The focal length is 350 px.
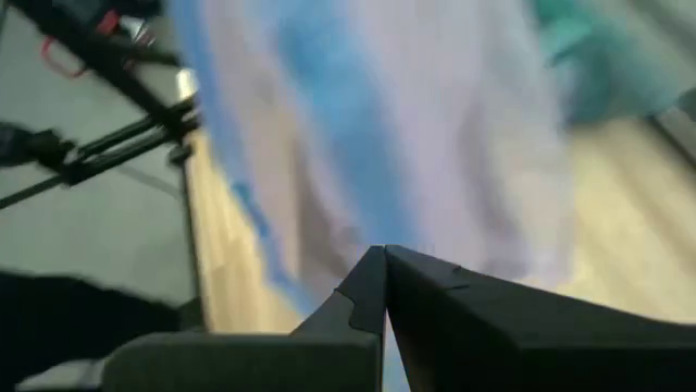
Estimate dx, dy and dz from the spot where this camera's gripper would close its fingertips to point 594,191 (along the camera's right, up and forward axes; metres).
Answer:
(0.337, 0.029, 0.385)

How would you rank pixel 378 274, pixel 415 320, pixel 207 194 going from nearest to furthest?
pixel 415 320
pixel 378 274
pixel 207 194

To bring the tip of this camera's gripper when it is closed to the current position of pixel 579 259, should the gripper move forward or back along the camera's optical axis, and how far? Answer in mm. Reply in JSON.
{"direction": "forward", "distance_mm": 355}

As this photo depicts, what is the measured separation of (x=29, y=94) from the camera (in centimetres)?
214.7

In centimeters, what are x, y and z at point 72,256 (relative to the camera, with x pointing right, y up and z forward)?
(-130.3, -27.3, 163.6)

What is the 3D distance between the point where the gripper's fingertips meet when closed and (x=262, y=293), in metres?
0.490

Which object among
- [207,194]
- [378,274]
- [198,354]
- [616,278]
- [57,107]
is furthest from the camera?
[57,107]

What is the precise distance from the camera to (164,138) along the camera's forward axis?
71.6 cm

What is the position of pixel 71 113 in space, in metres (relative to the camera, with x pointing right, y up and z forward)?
(-1.582, 0.481, 1.979)

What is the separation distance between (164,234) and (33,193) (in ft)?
3.072

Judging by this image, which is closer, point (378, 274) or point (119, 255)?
point (378, 274)

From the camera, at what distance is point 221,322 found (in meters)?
0.554

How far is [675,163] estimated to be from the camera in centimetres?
48.2

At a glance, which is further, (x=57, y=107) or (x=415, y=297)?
(x=57, y=107)

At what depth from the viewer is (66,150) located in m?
0.702

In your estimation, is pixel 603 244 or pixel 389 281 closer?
pixel 389 281

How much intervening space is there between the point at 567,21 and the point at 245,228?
580 millimetres

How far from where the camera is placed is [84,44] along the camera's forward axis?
0.512 m

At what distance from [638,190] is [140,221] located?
70.48 inches

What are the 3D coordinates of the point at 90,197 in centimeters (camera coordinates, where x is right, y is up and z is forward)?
(-130.3, 0.4, 175.6)

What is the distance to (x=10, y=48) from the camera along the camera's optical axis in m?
2.404

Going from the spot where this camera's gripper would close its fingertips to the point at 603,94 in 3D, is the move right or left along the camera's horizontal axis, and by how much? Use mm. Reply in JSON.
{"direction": "right", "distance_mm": 331}

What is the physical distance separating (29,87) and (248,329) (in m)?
2.620

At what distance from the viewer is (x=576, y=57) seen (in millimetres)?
459

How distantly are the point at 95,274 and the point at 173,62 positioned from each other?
142.1cm

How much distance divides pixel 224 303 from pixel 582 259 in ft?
1.735

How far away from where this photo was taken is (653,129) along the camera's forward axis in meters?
0.506
